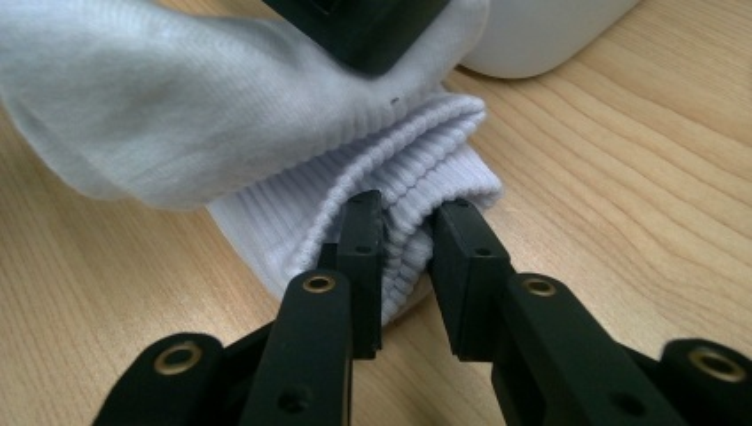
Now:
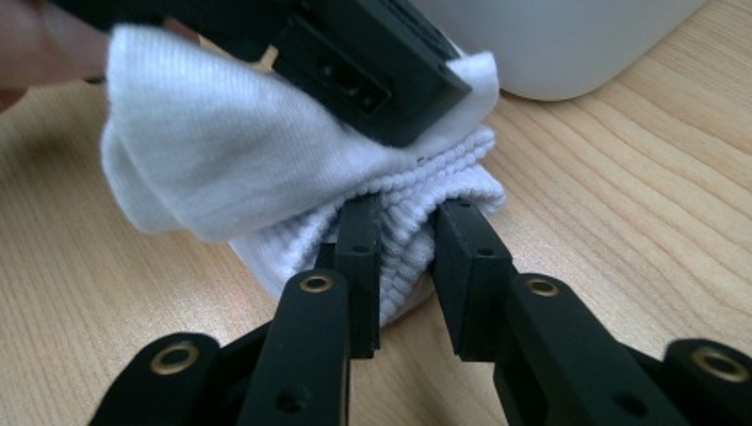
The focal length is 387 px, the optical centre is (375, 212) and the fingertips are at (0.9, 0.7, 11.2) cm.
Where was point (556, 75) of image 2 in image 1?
[517, 52]
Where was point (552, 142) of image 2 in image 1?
[518, 117]
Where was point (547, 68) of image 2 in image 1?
[508, 45]
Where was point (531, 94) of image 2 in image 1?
[496, 73]
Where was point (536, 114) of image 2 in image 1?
[503, 92]
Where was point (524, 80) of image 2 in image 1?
[490, 58]
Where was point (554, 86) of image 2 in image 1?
[518, 63]
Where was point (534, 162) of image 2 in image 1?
[503, 136]
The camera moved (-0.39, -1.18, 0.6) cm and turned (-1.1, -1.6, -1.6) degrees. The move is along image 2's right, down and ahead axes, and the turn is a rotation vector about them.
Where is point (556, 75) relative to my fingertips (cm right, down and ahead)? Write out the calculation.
Same point in image 1: (517, 52)
Lens distortion: small
Corrected for the turn = (517, 52) rotated by (1.1, 1.6, 1.6) degrees = (535, 46)
Parallax in y = 46 - 75 = -29 px
Pixels from centre = 46 - 212 = -166 px
Depth = (focal length * move down - pixels from centre * move ahead) / parallax = (387 * (-1.18) - (-166) * 0.6) / (-29) = (-456.66 - (-99.6)) / (-29) = -357.06 / (-29) = 12.3 cm
Right of the camera = (x - centre x) * depth / focal length = (556 - 375) * 12.3 / 387 = 5.8 cm
Down from the camera = (y - centre y) * depth / focal length = (75 - 212) * 12.3 / 387 = -4.4 cm
Offset = (right, down, depth) - fingertips = (5.8, -4.4, 12.3) - (0.9, 0.7, 11.2) = (4.9, -5.1, 1.1) cm
Between the fingers? no
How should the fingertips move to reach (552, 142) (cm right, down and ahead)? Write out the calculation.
Same point in image 1: (518, 117)
Lens distortion: small
Corrected for the turn = (518, 117) rotated by (1.1, 1.6, 1.6) degrees = (534, 112)
Parallax in y = 112 - 142 = -30 px
Pixels from centre = 112 - 212 = -100 px
Depth = (focal length * move down - pixels from centre * move ahead) / parallax = (387 * (-1.18) - (-100) * 0.6) / (-30) = (-456.66 - (-60)) / (-30) = -396.66 / (-30) = 13.2 cm
Right of the camera = (x - centre x) * depth / focal length = (552 - 375) * 13.2 / 387 = 6.0 cm
Down from the camera = (y - centre y) * depth / focal length = (142 - 212) * 13.2 / 387 = -2.4 cm
Offset = (right, down, depth) - fingertips = (6.0, -2.4, 13.2) - (0.9, 0.7, 11.2) = (5.1, -3.1, 2.0) cm
Between the fingers? no
